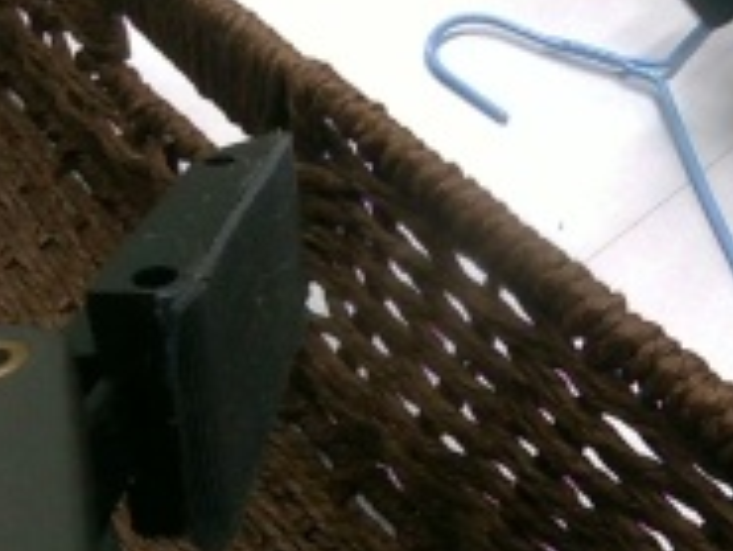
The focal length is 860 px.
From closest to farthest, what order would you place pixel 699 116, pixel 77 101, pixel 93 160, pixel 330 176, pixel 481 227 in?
pixel 481 227, pixel 330 176, pixel 77 101, pixel 93 160, pixel 699 116

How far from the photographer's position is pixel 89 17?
0.780 feet

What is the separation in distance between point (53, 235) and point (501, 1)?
222 millimetres

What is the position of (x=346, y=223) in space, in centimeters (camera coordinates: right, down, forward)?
(-0.3, -1.1, 18.2)

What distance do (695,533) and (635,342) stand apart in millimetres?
34

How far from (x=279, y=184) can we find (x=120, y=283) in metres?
0.030

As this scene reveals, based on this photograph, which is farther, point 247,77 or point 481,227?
point 247,77

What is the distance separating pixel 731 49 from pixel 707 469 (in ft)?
1.010

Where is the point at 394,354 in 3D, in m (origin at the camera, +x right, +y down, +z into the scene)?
(0.007, 0.017, 0.185)

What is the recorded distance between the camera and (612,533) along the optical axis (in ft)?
0.489

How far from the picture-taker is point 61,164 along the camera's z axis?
0.996 ft

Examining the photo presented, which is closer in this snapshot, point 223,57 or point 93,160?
point 223,57

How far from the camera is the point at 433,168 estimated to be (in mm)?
153

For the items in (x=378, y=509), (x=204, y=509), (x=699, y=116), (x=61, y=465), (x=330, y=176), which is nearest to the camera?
(x=61, y=465)

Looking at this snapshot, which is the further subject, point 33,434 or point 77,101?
point 77,101

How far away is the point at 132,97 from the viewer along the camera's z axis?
24.7 cm

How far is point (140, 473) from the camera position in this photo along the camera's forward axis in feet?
0.279

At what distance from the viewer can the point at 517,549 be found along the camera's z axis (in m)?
0.176

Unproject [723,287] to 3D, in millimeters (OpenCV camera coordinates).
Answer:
(124, 4, 284)

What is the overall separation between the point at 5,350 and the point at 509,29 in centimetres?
32.9

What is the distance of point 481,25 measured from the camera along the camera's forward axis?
1.233 ft

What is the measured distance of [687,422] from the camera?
0.402 ft

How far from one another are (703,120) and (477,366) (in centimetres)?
22.9
